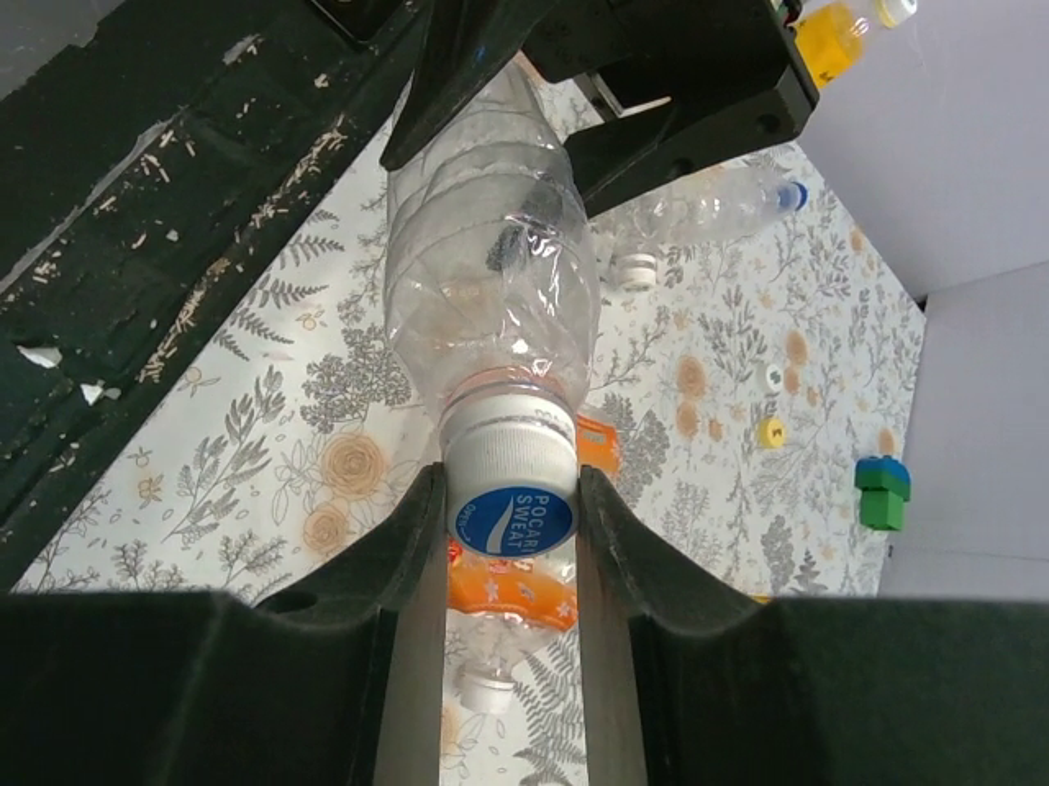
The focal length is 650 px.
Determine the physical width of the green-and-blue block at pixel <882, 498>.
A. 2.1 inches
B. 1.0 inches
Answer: A
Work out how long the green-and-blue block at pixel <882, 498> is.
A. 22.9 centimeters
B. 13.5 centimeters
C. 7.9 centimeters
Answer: C
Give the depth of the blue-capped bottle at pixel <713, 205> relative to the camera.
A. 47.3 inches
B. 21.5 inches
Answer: B
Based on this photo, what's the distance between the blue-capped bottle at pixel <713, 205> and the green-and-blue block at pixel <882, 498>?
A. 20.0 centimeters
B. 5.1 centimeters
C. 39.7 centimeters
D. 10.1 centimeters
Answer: C
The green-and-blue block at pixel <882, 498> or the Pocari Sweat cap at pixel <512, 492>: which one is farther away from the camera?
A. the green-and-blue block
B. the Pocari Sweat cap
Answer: A
